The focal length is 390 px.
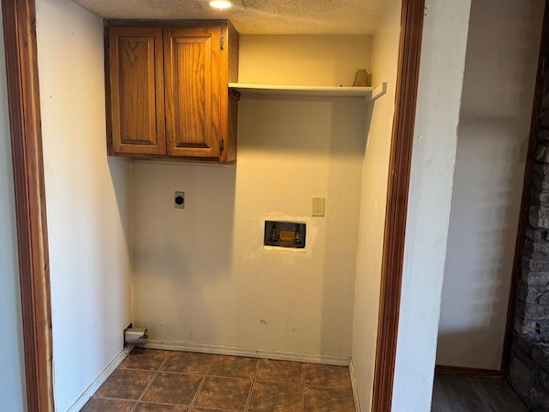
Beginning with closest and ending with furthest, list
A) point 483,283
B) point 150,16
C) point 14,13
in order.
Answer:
1. point 14,13
2. point 150,16
3. point 483,283

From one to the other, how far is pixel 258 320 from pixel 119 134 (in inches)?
60.8

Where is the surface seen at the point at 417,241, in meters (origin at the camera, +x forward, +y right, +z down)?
(1.45, 0.53, 0.13)

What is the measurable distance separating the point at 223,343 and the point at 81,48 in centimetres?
207

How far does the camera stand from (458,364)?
8.59ft

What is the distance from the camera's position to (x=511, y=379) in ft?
8.17

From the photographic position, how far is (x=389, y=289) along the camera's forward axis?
1487 mm

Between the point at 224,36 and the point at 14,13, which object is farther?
the point at 224,36

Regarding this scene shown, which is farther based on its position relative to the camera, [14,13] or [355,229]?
[355,229]

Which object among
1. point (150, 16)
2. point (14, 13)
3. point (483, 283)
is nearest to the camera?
point (14, 13)

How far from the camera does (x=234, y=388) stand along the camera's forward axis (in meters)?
2.40

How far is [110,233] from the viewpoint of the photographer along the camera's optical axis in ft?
7.87

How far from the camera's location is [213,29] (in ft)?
6.99

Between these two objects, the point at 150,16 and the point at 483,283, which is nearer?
the point at 150,16

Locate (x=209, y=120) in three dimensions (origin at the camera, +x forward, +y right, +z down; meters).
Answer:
(2.22, -0.38, -0.49)

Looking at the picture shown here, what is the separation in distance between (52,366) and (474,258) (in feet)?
8.12

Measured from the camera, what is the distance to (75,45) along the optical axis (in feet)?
6.38

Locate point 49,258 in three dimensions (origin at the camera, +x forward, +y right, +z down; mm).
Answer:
(1800, -1059, 247)

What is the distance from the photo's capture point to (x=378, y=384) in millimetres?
1565

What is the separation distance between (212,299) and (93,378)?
2.81 ft

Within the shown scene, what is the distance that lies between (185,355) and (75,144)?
64.1 inches

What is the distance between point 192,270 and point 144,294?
0.41 meters

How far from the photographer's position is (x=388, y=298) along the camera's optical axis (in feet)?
4.90
